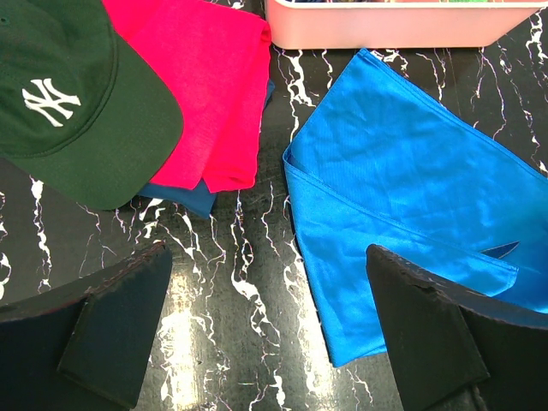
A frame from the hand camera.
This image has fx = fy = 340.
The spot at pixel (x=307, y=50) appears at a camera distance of 39.1 cm.
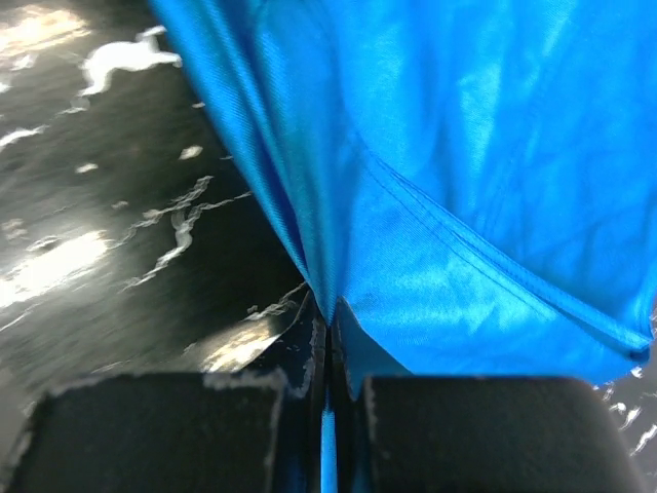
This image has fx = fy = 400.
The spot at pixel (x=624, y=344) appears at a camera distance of 23.3 cm.
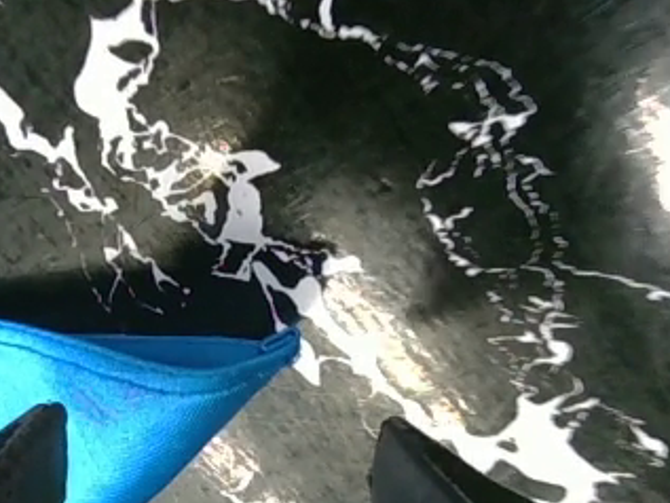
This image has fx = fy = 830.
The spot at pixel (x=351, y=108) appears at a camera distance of 15.1 cm.
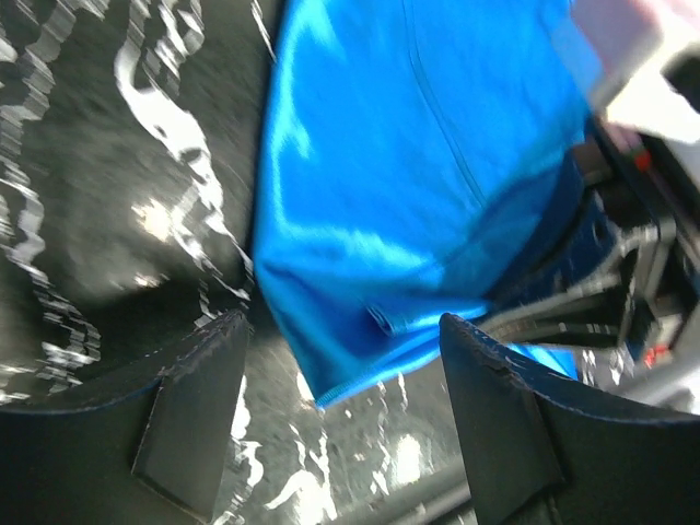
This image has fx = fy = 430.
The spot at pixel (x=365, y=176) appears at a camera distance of 19.0 cm.
